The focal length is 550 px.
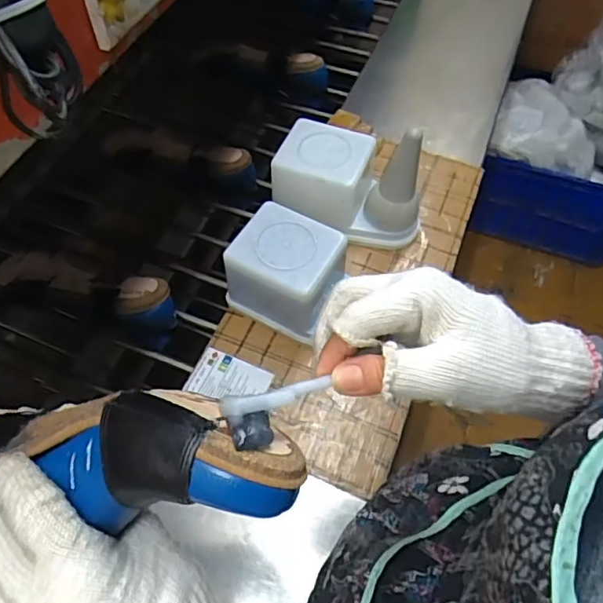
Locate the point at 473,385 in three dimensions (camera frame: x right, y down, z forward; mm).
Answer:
(85, 42, 278)

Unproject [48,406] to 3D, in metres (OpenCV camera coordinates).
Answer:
(-0.480, 0.198, 1.032)

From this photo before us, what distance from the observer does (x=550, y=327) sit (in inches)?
12.29

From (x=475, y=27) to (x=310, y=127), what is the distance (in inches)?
24.54

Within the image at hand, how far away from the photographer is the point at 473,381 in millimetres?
278

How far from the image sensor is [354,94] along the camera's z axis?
3.030ft

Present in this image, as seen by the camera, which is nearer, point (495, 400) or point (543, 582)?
point (543, 582)

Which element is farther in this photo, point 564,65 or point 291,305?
point 564,65

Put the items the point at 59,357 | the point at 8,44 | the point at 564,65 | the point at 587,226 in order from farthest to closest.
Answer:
the point at 587,226 → the point at 564,65 → the point at 59,357 → the point at 8,44

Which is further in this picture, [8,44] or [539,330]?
[539,330]

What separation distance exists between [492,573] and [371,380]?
4.09 inches

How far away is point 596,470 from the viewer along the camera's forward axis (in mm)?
188

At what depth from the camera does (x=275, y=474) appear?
0.23 m

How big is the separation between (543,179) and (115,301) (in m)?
1.32

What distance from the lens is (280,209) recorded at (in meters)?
0.62

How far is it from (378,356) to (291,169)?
414 mm

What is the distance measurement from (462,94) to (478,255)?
0.94 m

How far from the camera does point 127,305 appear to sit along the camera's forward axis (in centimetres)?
64.8

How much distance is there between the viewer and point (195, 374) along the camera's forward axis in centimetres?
62.8

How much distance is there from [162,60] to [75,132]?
20.0cm

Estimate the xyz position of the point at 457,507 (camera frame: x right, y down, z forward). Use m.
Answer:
(0.107, 0.141, 0.388)

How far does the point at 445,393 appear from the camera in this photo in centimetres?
27.9

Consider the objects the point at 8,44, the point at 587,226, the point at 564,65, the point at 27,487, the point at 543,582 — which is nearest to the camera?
the point at 543,582
